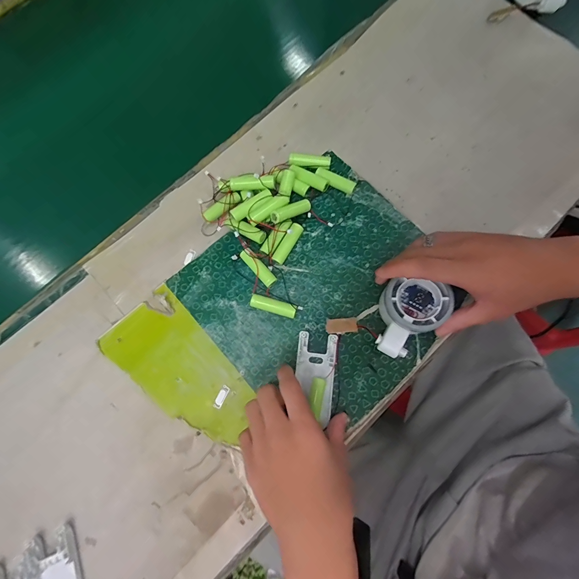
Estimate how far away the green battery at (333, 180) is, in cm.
35.8
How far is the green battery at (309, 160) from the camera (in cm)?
36.5
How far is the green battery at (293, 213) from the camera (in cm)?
33.9
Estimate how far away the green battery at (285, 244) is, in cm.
34.4
